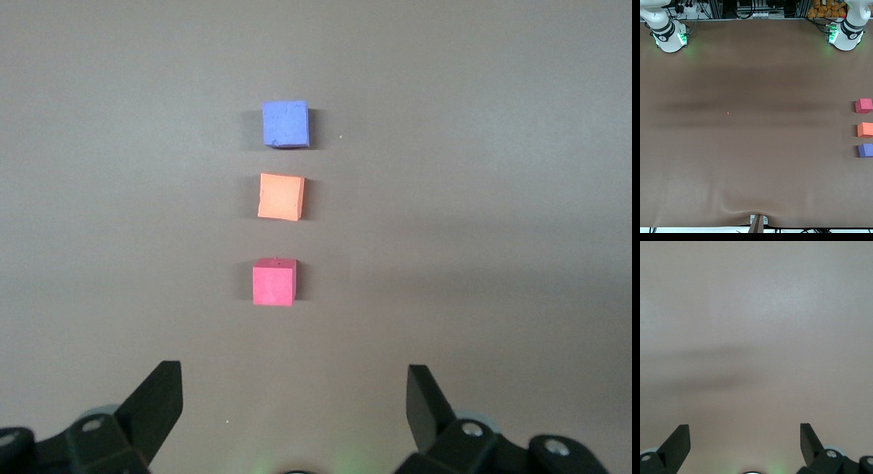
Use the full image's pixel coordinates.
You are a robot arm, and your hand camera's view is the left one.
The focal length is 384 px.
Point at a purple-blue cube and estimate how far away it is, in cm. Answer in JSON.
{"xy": [285, 125], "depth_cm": 53.6}
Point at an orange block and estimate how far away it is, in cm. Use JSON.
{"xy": [282, 196], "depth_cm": 55.1}
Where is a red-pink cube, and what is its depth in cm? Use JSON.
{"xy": [274, 282], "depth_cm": 58.1}
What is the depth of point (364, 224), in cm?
61.4
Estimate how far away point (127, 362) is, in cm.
67.1
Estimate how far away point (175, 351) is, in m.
0.664
